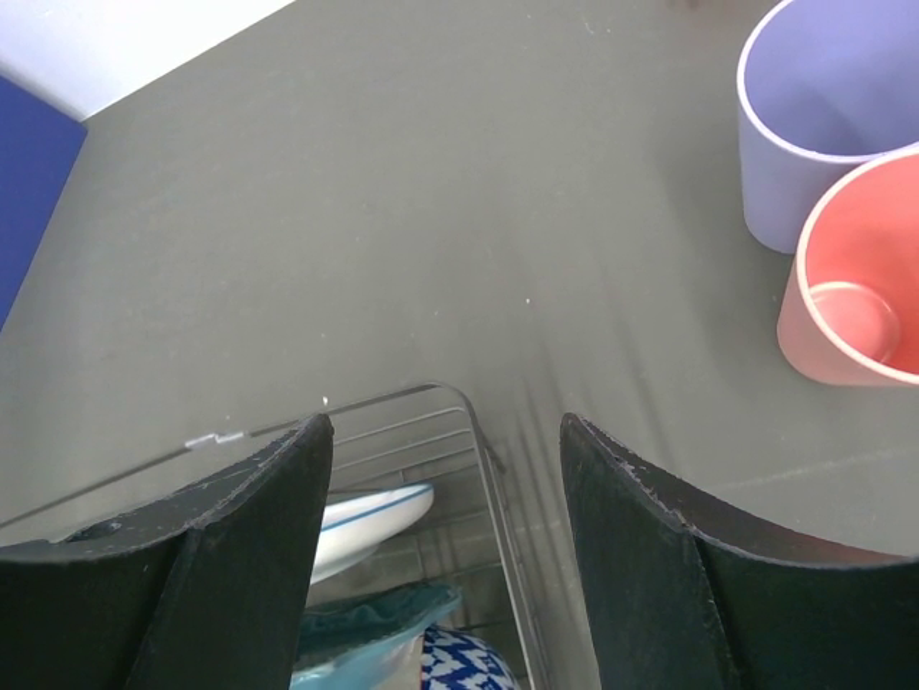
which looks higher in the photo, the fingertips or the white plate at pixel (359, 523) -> the fingertips
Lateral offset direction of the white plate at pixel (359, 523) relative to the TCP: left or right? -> left
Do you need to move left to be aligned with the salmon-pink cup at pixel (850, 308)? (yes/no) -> no
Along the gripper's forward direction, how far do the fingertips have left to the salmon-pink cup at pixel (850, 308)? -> 136 mm
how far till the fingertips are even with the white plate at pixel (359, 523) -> 12 mm
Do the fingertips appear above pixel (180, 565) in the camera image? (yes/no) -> yes
